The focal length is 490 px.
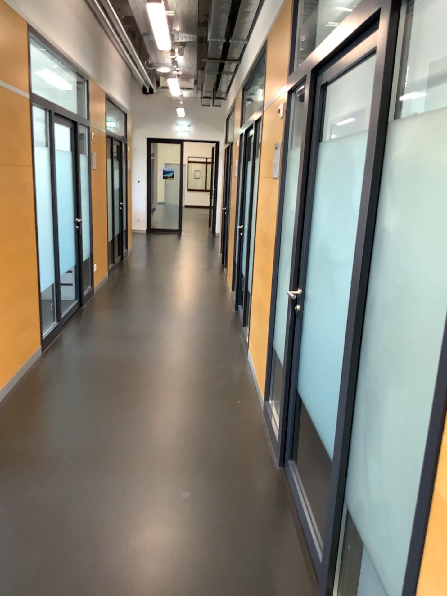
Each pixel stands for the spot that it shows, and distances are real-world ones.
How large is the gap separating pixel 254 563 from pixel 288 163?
185 centimetres

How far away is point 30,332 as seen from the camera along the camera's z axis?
3.70 m

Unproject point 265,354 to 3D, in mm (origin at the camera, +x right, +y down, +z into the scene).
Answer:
(316, 461, 3646)

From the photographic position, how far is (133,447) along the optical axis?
113 inches

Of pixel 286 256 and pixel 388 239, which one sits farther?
pixel 286 256

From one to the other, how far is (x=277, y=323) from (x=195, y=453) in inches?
37.5

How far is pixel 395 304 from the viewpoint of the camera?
1.37 meters

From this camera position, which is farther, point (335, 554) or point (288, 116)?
point (288, 116)

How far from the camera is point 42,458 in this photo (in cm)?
269

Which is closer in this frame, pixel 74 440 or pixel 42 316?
pixel 74 440

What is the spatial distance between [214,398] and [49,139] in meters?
2.69

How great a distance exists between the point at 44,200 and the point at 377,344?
354cm

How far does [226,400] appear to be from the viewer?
3.53 m

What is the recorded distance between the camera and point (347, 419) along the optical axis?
1.66 m

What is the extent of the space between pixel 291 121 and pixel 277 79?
1.19m

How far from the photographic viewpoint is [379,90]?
4.58 feet

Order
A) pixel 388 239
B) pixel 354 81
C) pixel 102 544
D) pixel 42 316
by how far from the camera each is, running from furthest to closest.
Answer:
pixel 42 316 > pixel 354 81 > pixel 102 544 > pixel 388 239

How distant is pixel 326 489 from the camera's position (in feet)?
7.23

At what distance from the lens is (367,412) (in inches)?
59.6

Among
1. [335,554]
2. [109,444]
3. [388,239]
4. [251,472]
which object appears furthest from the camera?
[109,444]

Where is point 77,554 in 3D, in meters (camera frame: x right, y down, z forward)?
(-0.61, 1.09, 2.05)

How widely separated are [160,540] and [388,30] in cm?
210

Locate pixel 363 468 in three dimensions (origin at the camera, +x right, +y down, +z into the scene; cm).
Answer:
(44, 55, 154)
